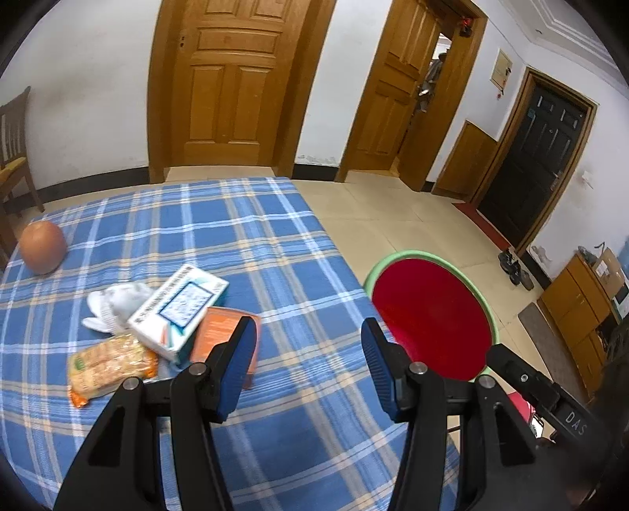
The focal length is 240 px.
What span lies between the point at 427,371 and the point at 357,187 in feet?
6.22

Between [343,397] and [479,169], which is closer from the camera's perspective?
[343,397]

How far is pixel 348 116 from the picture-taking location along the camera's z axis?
1.41 meters

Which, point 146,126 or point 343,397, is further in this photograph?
point 146,126

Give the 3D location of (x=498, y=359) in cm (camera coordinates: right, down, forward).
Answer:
(12.9, 6.9, 11.9)

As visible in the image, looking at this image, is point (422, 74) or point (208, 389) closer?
point (208, 389)

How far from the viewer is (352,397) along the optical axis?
0.612 feet

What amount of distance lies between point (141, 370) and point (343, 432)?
172mm

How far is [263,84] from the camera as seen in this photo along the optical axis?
1264 millimetres

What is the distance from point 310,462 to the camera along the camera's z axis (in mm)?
139

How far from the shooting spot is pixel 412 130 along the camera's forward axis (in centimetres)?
207.0

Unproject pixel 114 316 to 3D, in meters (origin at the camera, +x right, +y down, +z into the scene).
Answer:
(-0.167, 0.047, 0.150)

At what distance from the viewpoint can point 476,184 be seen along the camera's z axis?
2316mm

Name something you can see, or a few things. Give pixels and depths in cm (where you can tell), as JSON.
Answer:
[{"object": "biscuit packet", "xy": [108, 366]}, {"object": "crumpled white tissue", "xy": [114, 309], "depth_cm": 14.2}, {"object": "blue plaid tablecloth", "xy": [244, 252], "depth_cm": 28.1}, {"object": "orange-brown round fruit", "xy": [43, 248]}, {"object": "orange box", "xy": [220, 334], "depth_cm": 15.9}]

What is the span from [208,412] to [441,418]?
71 mm

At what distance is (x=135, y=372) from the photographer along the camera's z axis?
139mm

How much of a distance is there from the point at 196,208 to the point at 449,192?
8.889 feet

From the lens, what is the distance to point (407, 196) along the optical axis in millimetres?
1996
